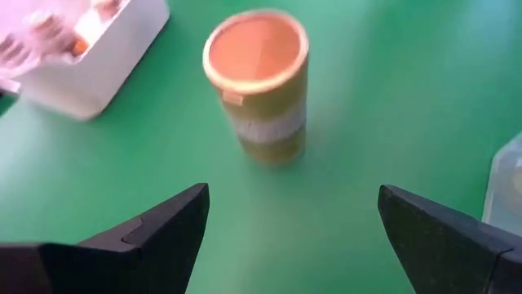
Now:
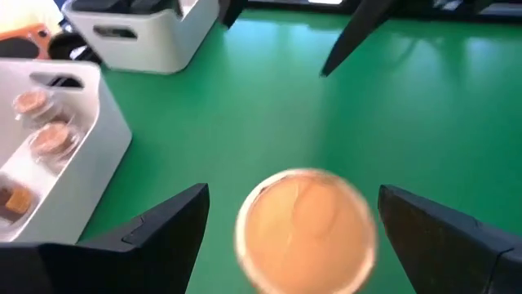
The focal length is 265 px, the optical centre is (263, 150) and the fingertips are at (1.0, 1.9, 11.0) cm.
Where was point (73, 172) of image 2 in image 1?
[117, 29]
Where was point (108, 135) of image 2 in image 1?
[149, 6]
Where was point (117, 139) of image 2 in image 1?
[156, 11]
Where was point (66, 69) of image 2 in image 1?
out of view
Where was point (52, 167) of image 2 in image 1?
[102, 17]
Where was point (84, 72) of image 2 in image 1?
out of view
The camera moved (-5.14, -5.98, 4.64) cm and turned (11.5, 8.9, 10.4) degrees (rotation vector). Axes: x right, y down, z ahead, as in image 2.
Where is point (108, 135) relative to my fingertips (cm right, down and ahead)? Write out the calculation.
Same point in image 1: (149, 6)
Lens distortion: small
With the camera's turn undone = (149, 6) rotated by (-11.5, -8.9, -10.4) degrees = (88, 85)
Parallax in y = 85 - 135 = -50 px
Pixels from centre = 85 - 150 = -65 px
Depth = (focal length * move down - pixels from centre * move ahead) / parallax = (265 * (-5.98) - (-65) * 4.64) / (-50) = (-1584.7 - (-301.6)) / (-50) = -1283.1 / (-50) = 25.7 cm
Right of the camera = (x - centre x) * depth / focal length = (108 - 263) * 25.7 / 265 = -15.0 cm
Down from the camera = (y - centre y) * depth / focal length = (135 - 150) * 25.7 / 265 = -1.5 cm
Offset = (right, down, depth) - fingertips = (-15.0, -1.5, 25.7) - (1.0, 1.9, 11.0) = (-16.0, -3.4, 14.7) cm
Between the fingers? no
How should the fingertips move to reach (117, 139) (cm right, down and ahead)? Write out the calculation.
Same point in image 1: (156, 11)
Lens distortion: small
With the camera's turn undone = (156, 11) rotated by (-11.5, -8.9, -10.4) degrees = (96, 89)
Parallax in y = 89 - 139 = -50 px
Pixels from centre = 89 - 150 = -61 px
Depth = (focal length * move down - pixels from centre * move ahead) / parallax = (265 * (-5.98) - (-61) * 4.64) / (-50) = (-1584.7 - (-283.04)) / (-50) = -1301.66 / (-50) = 26.0 cm
Right of the camera = (x - centre x) * depth / focal length = (117 - 263) * 26.0 / 265 = -14.3 cm
Down from the camera = (y - centre y) * depth / focal length = (139 - 150) * 26.0 / 265 = -1.1 cm
Offset = (right, down, depth) - fingertips = (-14.3, -1.1, 26.0) - (1.0, 1.9, 11.0) = (-15.3, -3.0, 15.0) cm
Between the fingers? no
